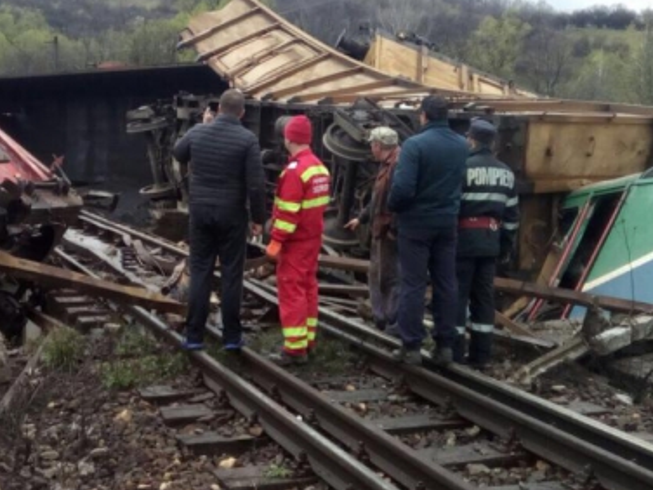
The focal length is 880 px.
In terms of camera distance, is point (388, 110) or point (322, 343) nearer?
point (322, 343)

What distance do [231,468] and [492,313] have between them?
2.86 metres

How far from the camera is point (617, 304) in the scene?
7.71m

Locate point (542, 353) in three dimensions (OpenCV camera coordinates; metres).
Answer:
(1.60, 0.81, 6.87)

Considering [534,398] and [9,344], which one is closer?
[534,398]

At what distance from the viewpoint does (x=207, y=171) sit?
6.26 m

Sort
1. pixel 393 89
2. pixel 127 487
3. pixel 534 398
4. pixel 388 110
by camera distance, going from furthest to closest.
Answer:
pixel 393 89 → pixel 388 110 → pixel 534 398 → pixel 127 487

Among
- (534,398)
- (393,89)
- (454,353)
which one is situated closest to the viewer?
(534,398)

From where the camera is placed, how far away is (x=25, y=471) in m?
4.57

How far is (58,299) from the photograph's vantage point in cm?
766

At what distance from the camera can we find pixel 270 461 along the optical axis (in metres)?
4.77

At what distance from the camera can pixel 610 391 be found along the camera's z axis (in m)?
6.35

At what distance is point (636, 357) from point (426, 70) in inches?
319

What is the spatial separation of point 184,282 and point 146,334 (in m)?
1.30

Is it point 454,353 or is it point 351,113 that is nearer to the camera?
point 454,353

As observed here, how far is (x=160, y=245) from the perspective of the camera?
1168 centimetres

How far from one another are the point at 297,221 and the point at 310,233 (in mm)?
148

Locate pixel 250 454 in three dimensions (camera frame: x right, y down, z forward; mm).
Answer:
(-418, 1150, 4865)

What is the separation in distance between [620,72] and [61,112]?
26.8 m

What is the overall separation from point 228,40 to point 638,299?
872cm

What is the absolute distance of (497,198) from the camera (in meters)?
6.73

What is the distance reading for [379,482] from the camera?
4.13 m

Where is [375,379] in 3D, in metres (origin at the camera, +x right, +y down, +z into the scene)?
(0.34, 0.94, 6.31)
